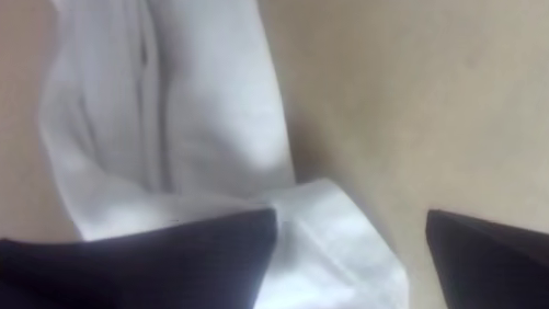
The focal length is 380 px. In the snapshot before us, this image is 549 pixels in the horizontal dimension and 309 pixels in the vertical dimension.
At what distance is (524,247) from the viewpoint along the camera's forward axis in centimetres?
6.1

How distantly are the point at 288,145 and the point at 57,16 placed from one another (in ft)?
0.66

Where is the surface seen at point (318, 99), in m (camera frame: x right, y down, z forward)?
(0.017, -0.021, 0.142)

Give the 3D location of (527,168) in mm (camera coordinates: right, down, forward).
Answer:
(87, 6, 110)

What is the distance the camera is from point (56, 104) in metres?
0.15

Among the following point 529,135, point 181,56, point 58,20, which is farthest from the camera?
point 58,20

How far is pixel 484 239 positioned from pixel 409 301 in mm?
64

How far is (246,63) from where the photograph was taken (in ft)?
0.45

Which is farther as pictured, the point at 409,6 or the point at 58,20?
the point at 58,20

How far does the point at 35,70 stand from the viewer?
0.23 metres

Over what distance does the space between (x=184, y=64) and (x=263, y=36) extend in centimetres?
3.2

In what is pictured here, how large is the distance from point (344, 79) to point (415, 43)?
0.099 feet

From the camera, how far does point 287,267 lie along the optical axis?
0.13m

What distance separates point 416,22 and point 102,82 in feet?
0.43

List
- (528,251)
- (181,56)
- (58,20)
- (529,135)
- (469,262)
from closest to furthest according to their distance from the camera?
(528,251)
(469,262)
(529,135)
(181,56)
(58,20)

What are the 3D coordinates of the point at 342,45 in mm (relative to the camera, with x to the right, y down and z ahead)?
(26, -42, 139)

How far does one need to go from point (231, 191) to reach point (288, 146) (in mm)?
28

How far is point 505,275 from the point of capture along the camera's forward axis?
6.5cm

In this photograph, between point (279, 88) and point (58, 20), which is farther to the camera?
point (58, 20)

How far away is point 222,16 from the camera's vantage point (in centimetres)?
13.6

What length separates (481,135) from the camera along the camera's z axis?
118 millimetres

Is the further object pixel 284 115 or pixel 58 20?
pixel 58 20

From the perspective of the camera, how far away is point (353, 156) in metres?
0.14
